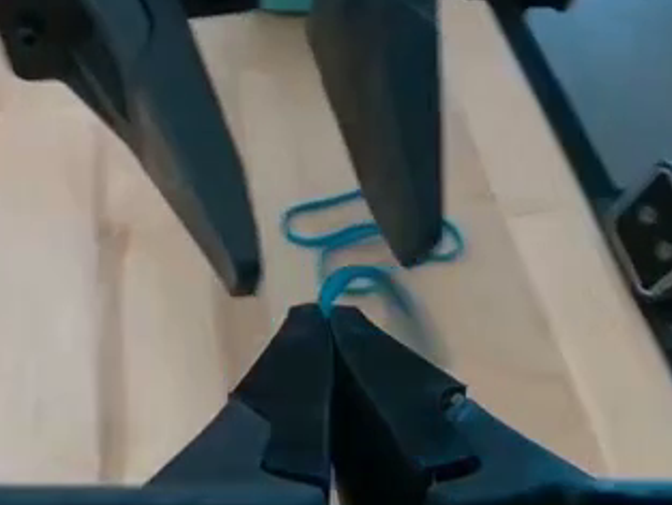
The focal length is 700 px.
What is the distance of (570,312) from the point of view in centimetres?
31.3

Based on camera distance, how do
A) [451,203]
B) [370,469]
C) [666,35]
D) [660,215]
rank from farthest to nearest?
[666,35] → [451,203] → [660,215] → [370,469]

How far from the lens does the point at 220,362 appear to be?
0.893ft

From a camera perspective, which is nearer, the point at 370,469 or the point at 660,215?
the point at 370,469

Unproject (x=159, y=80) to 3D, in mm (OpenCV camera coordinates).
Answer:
(-26, -26, 101)

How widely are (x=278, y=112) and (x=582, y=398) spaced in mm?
191

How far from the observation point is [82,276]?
0.28 metres

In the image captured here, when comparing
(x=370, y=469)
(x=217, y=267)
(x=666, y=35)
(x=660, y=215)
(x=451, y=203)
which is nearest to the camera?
(x=370, y=469)

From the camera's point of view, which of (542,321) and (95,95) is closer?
(95,95)

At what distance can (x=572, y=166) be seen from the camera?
363 mm

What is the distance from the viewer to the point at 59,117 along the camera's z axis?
0.33 meters

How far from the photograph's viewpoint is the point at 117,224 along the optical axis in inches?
11.77

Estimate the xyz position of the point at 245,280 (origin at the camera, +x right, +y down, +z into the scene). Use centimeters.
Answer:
(-1.3, 0.4, 9.9)

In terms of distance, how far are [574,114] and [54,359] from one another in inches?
11.42

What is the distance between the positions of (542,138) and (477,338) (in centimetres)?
12.8

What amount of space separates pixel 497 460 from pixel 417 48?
0.229 feet

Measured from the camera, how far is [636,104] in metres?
1.62

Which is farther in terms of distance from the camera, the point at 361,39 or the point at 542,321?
the point at 542,321

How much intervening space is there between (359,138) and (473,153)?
241mm

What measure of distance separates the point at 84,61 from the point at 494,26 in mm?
333

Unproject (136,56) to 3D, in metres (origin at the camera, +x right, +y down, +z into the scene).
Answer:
(-0.030, -0.029, 0.101)

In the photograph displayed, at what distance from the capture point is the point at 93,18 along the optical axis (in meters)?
0.10

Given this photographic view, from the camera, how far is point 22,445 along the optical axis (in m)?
0.24
